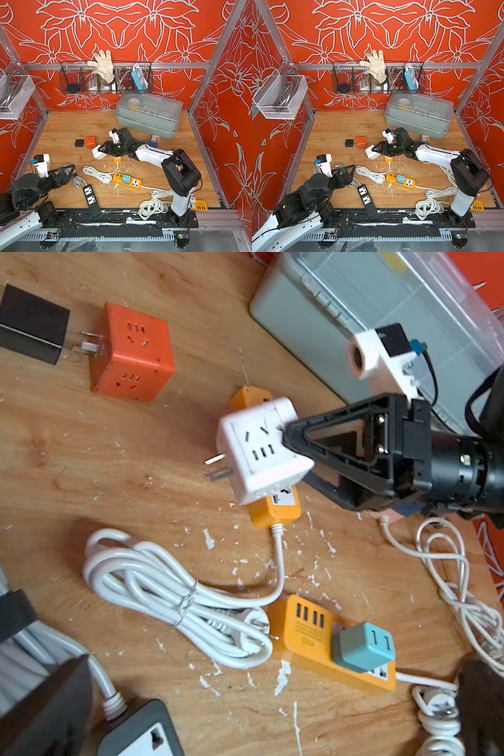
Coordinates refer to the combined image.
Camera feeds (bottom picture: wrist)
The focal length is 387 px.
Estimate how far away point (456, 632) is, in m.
0.581
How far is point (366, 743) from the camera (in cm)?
39.8
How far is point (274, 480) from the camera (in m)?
0.290
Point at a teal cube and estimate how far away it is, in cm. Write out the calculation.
Location: (362, 645)
Endpoints: (331, 652), (393, 644)
Span in the image = √((393 − 331)² + (652 − 644)²) = 63 px
Real span ≈ 5.9 cm
Depth = focal length × real span ÷ span in the image = 387 × 5.9 ÷ 63 = 36.2 cm
